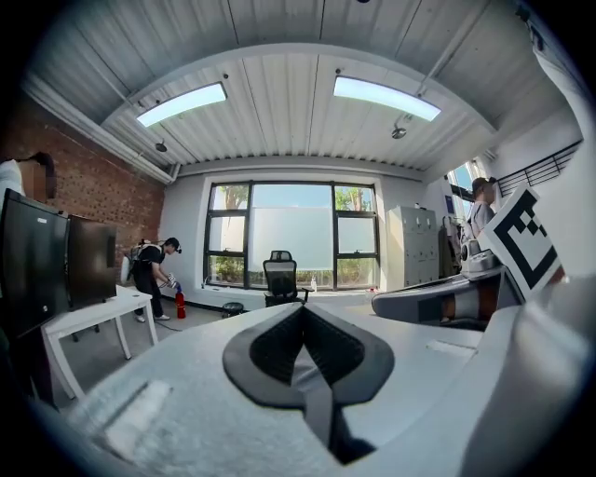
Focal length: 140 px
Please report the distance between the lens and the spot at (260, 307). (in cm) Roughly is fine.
About 214 centimeters.

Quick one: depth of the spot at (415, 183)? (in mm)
Roughly 2483 millimeters from the viewpoint.

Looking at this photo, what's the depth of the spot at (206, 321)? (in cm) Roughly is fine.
It's roughly 166 centimeters from the lens.

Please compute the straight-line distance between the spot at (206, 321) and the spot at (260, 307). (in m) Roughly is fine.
roughly 0.88 meters

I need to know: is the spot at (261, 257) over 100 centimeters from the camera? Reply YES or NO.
YES.

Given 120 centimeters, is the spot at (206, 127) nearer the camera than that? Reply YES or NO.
NO.

